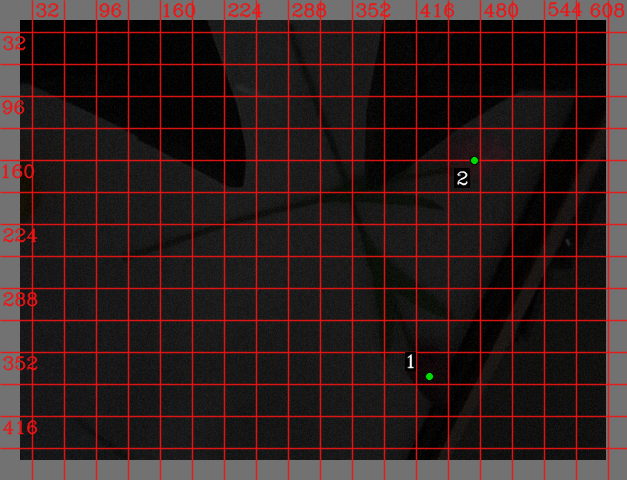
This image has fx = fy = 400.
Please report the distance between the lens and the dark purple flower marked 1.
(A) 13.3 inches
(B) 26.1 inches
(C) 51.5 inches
A

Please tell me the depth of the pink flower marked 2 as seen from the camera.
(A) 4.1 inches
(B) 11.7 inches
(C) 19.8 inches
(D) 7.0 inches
B

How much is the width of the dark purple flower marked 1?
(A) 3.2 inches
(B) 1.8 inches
B

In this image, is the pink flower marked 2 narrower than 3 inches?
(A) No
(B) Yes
B

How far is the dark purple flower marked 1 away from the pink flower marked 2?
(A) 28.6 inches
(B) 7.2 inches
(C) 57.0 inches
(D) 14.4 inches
B

